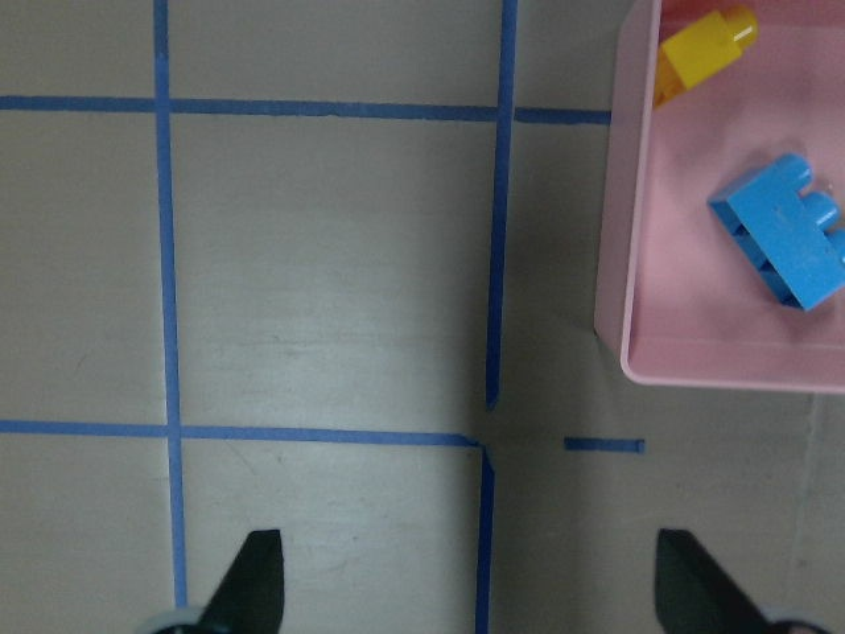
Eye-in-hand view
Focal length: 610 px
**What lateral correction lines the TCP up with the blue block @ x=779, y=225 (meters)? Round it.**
Right by 0.21 m.

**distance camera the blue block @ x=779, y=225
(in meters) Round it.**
~0.40 m.

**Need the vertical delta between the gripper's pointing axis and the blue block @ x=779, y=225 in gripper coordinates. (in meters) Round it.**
Up by 0.09 m.

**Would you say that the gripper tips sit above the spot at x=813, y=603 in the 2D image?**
Yes.

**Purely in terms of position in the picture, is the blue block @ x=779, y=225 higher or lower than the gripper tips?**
Higher.

